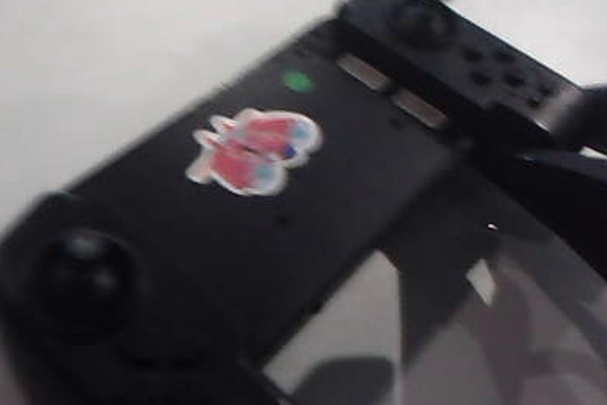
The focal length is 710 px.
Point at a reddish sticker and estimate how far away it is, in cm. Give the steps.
Position in the image: (248, 156)
Edge pixels: (203, 148), (308, 157)
Apparent size = √((308 − 203)² + (157 − 148)²) = 105 px
True size ≈ 3.6 cm
Depth = focal length × true size / apparent size = 710 × 3.6 / 105 = 24.3 cm
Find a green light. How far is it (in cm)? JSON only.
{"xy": [297, 79], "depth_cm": 26.3}
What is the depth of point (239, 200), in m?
0.224
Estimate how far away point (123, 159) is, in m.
0.224
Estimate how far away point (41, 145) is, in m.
0.253
